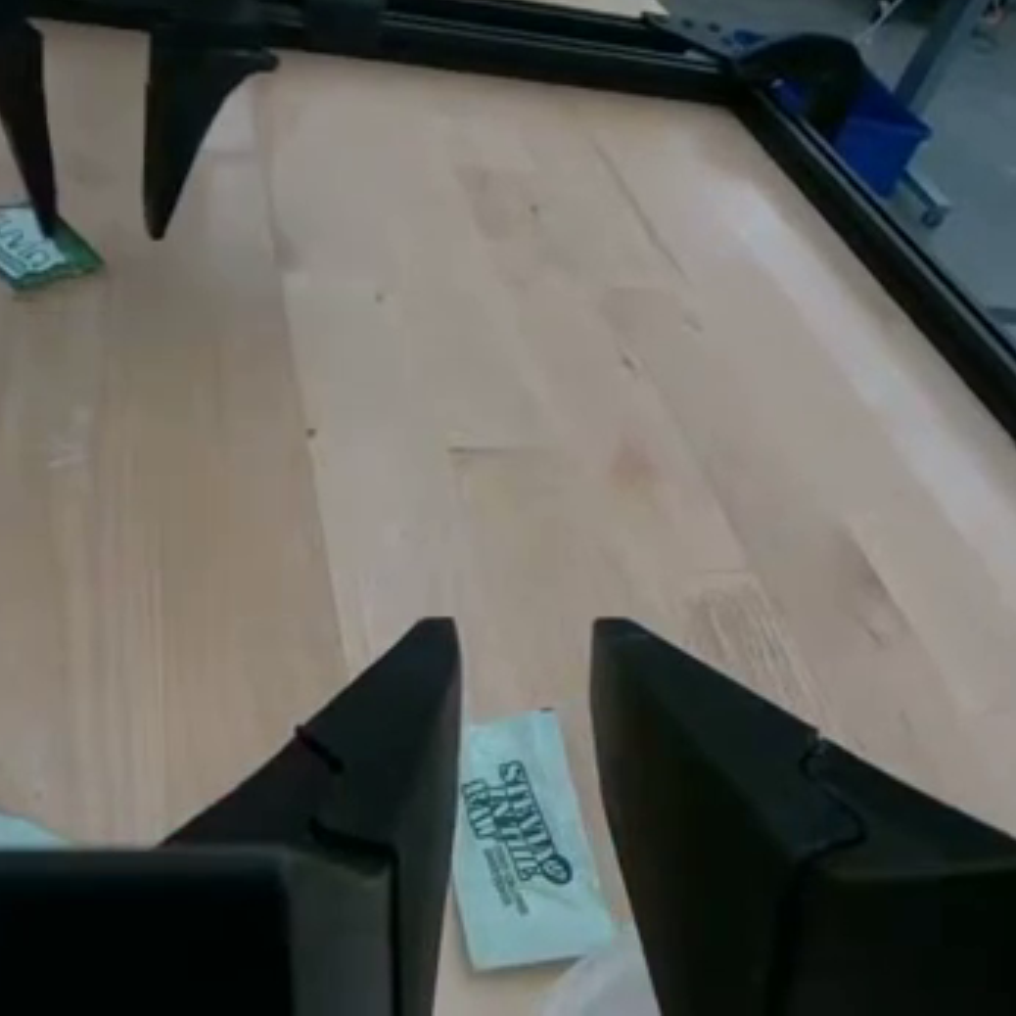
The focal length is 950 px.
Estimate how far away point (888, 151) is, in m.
2.637
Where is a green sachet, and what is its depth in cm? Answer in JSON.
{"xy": [24, 248], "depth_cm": 34.7}
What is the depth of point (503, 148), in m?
0.500
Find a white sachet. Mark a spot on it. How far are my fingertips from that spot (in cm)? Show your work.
Where the fingertips would meet: pixel (524, 654), depth ≈ 10.9 cm
White sachet: pixel (518, 835), depth ≈ 22.9 cm
Forward = object depth − fingertip depth = 22.9 − 10.9 = 12.0 cm
Right of the fingertips ≈ 1.0 cm
Down from the fingertips ≈ 6.5 cm
Straight-line distance = √(forward² + right² + down²) = √(12.0² + 1.0² + 6.5²) = 13.7 cm
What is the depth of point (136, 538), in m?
0.270
